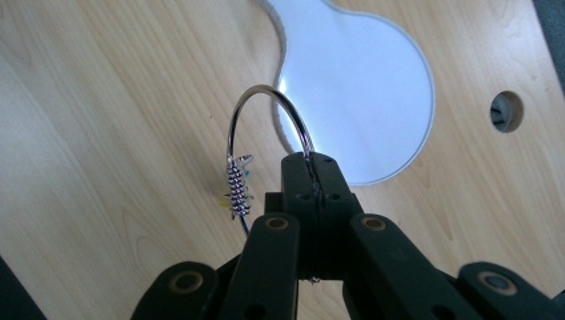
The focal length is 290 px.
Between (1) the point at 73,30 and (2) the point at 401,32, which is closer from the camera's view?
(1) the point at 73,30

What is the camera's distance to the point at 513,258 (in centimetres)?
35.4

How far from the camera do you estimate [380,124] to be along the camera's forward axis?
29.0cm

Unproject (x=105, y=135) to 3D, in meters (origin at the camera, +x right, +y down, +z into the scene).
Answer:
(-0.152, -0.022, 0.249)

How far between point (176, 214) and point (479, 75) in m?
0.36

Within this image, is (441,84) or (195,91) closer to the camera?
(195,91)

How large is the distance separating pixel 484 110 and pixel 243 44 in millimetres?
282

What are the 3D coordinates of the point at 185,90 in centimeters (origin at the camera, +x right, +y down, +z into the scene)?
(-8.6, -6.4, 26.1)

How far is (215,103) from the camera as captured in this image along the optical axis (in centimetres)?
26.7

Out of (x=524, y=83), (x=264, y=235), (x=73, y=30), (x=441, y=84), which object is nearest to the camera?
(x=264, y=235)

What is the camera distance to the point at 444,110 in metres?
0.32

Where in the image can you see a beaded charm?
(237, 190)

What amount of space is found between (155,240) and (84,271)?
6.4 cm

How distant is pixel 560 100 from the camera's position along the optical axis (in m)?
0.35

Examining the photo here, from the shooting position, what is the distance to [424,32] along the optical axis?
30.9 cm

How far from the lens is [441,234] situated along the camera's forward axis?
32.8cm

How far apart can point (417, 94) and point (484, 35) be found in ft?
0.39

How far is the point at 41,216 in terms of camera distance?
24.3cm
